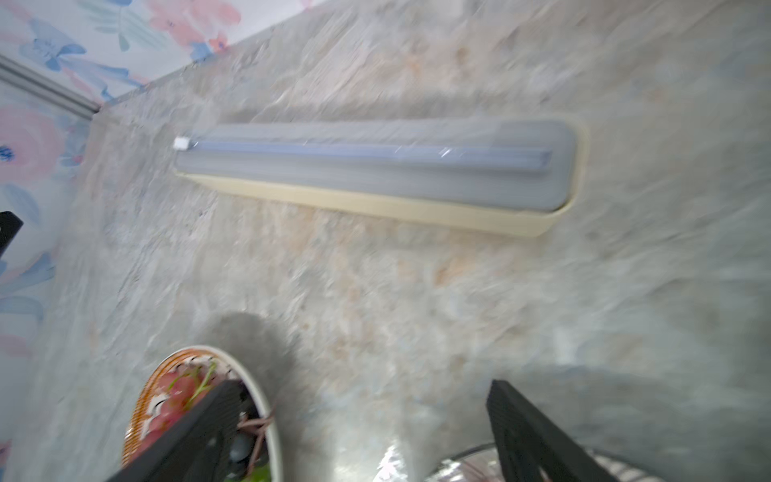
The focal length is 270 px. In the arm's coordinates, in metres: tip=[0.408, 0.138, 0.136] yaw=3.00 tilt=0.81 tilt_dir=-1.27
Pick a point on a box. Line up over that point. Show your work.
Box: at (376, 168)
Spot straight below the gripper: (438, 351)
Gap right in the image ≈ -0.026 m
Gap up in the image ≈ 0.121 m
Image right, in the arm's axes = (cos(yaw), sin(yaw)) = (cos(3.00), sin(3.00)) = (-0.990, 0.141)
Image up, in the arm's axes = (-sin(yaw), cos(yaw)) = (-0.141, -0.990)
Move = gap right × image right + gap up × image up = -0.026 × (-0.990, 0.141) + 0.121 × (-0.141, -0.990) = (0.009, -0.123) m
Target = tip + move = (0.408, 0.138) + (0.009, -0.123) = (0.417, 0.015) m
Distance to move = √(0.009² + (-0.123)²) = 0.123 m
Lined up before the move (within 0.02 m)? 0.123 ≥ 0.02, so no
